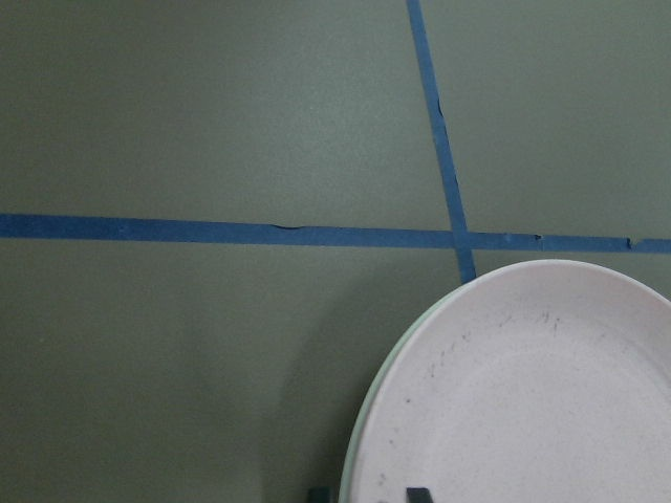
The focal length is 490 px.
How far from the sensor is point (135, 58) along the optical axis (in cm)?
22.4

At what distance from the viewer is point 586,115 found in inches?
12.64

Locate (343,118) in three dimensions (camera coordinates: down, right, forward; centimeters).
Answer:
(-7.0, 0.4, 25.3)

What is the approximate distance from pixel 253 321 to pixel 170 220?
2.17 inches

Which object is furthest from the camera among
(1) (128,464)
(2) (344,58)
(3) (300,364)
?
(2) (344,58)

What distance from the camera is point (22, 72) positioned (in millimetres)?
204

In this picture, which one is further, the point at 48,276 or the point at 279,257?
the point at 279,257

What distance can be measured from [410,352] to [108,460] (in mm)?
116

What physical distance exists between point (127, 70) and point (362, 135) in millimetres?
115

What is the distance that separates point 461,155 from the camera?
0.273 m

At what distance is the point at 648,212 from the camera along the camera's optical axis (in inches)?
12.32

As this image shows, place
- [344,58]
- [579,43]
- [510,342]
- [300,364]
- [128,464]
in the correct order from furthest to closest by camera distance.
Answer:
[579,43], [344,58], [510,342], [300,364], [128,464]

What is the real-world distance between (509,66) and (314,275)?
0.198 m

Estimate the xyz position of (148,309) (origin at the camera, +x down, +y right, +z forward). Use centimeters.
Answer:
(2.2, -7.4, 19.2)

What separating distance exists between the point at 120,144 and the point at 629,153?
12.26 inches

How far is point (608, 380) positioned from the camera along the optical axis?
0.792 ft

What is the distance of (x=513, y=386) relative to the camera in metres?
0.223

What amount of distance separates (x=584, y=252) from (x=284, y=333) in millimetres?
185

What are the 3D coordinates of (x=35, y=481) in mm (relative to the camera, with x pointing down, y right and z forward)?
(77, -101, 163)

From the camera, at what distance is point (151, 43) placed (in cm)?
22.9

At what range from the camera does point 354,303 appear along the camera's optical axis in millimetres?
223

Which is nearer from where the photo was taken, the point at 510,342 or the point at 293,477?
the point at 293,477

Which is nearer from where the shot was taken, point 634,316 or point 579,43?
point 634,316
